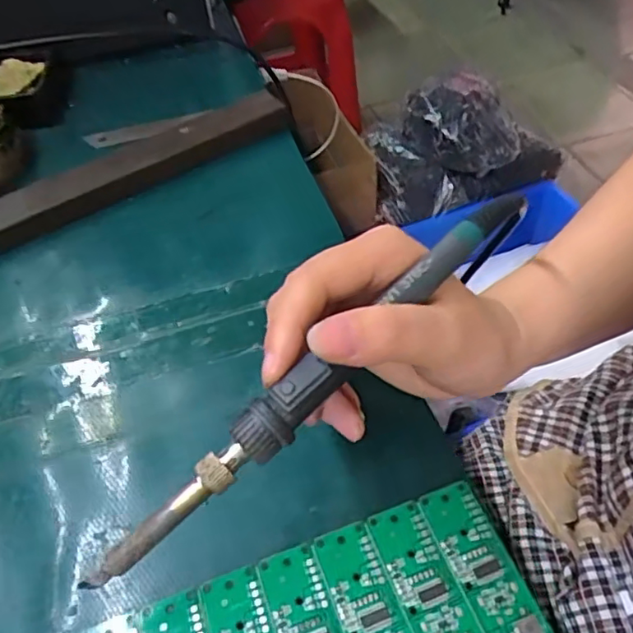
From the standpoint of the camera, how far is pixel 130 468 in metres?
0.254

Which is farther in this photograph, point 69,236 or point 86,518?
point 69,236

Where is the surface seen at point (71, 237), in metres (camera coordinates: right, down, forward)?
(-0.143, -0.046, 0.344)

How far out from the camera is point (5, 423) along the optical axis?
0.269 metres

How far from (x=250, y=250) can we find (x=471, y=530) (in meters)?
0.196

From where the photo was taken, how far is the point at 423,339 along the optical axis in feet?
0.651

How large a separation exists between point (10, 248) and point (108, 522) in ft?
0.598

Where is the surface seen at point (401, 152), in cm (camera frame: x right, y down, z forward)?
(15.5, -29.8, 107.0)

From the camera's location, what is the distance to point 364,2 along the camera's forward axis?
1.868 metres

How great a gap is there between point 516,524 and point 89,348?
10.05 inches

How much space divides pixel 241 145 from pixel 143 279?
123mm

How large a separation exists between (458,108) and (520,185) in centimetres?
19.3

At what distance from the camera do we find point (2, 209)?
346mm

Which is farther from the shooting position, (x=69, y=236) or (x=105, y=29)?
(x=105, y=29)

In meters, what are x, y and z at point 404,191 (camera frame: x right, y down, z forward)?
(0.154, -0.220, 1.038)

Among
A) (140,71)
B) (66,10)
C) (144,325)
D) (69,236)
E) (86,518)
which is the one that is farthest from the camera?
(140,71)

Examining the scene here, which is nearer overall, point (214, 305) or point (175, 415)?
point (175, 415)

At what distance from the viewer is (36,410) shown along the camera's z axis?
10.79 inches

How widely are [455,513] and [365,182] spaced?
84.4 cm

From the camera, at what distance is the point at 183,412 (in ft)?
0.888

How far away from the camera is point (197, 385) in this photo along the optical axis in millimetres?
280

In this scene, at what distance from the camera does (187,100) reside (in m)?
0.506

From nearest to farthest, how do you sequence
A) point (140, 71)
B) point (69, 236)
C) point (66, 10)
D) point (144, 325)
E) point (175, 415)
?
point (175, 415)
point (144, 325)
point (69, 236)
point (66, 10)
point (140, 71)
